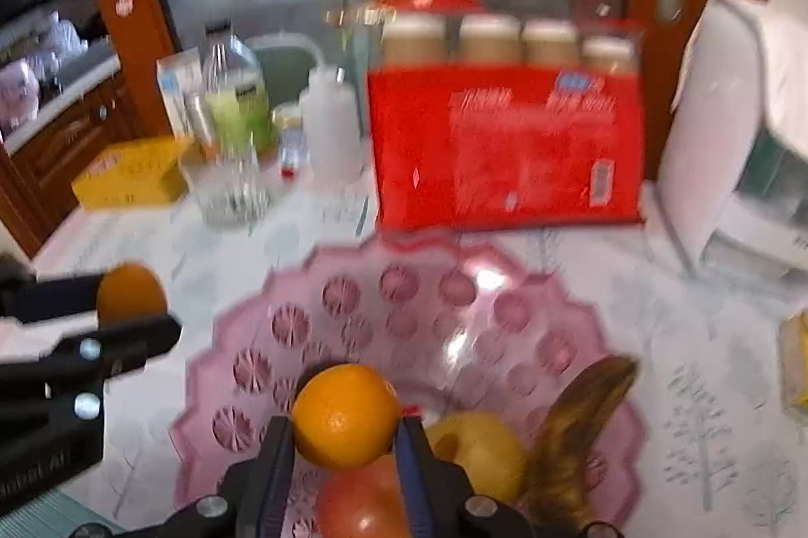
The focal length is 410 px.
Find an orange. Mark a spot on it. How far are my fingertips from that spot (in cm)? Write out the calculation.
Where the fingertips would meet: at (347, 433), depth ≈ 12.9 cm
Orange: at (344, 414), depth ≈ 11.4 cm
Ahead = object depth − fingertip depth = 11.4 − 12.9 = -1.5 cm
Right of the fingertips ≈ -0.1 cm
Down from the fingertips ≈ -1.0 cm
Distance = √(ahead² + right² + down²) = √((-1.5)² + (-0.1)² + (-1.0)²) = 1.8 cm
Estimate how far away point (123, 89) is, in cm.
126.3
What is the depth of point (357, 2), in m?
0.40
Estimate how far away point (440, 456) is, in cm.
21.5
